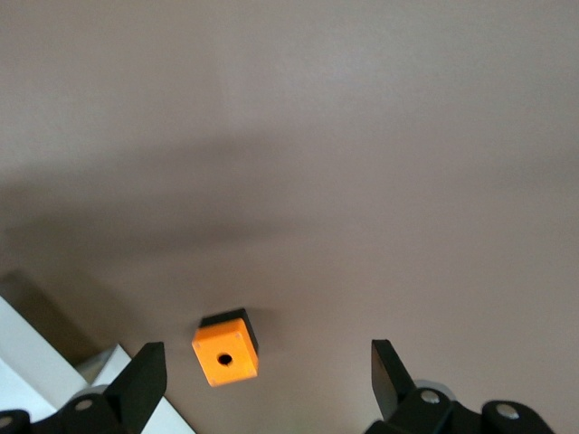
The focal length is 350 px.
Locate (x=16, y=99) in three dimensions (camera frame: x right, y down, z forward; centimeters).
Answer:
(-34.9, -15.2, 44.1)

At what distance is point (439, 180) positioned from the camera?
48.8cm

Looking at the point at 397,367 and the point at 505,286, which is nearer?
the point at 397,367

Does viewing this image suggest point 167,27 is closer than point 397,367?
No

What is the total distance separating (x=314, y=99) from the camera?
450 mm

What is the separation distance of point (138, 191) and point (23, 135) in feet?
0.53

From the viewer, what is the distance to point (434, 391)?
0.391ft

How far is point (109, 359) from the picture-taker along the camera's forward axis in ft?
1.71

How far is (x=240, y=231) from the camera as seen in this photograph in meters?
0.50

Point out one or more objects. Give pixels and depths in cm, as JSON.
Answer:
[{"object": "cabinet", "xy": [36, 366], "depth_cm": 43.3}]

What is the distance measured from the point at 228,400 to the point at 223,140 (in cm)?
43.9

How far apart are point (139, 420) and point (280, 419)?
22.53 inches

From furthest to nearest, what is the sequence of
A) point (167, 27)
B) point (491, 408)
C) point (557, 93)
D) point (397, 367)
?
point (557, 93) → point (167, 27) → point (397, 367) → point (491, 408)

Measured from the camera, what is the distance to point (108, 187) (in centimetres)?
47.9

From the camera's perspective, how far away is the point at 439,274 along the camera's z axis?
0.53m

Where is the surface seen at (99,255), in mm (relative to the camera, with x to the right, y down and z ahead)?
(-282, 54, 510)

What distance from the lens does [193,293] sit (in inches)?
20.98

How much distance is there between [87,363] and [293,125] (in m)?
0.49
